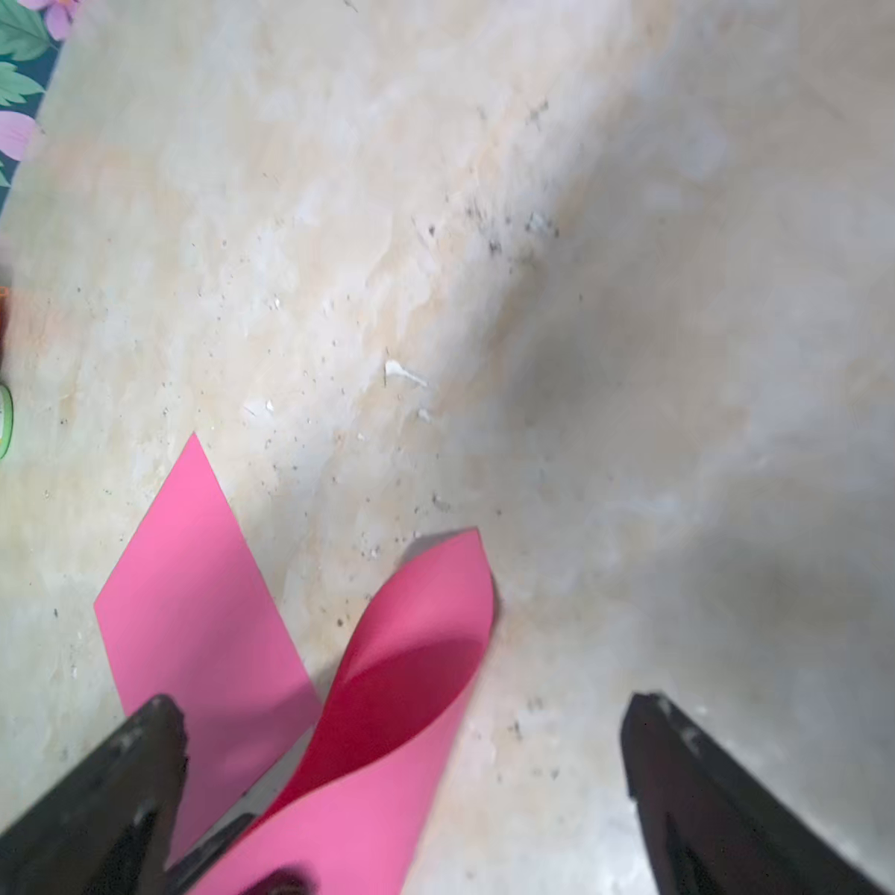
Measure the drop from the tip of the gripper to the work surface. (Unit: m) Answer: 0.066 metres
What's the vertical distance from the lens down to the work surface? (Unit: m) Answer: 0.145 metres
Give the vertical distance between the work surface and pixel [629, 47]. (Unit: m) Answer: 0.000 metres
